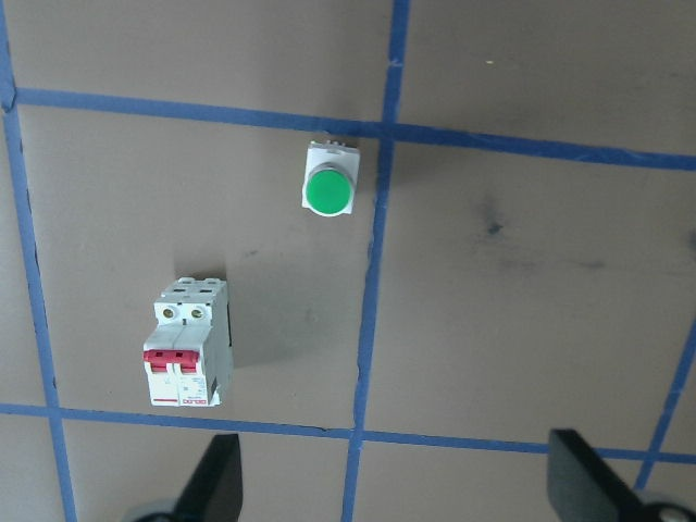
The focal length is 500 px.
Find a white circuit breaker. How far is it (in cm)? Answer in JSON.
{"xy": [189, 340], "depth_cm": 29.5}
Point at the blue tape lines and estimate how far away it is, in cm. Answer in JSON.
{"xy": [375, 271], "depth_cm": 35.2}
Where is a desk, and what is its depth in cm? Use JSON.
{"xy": [522, 327], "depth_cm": 36.8}
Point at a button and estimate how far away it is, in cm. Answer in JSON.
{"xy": [328, 187], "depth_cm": 26.9}
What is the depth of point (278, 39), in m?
0.300
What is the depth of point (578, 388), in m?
0.386
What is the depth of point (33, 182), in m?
0.329
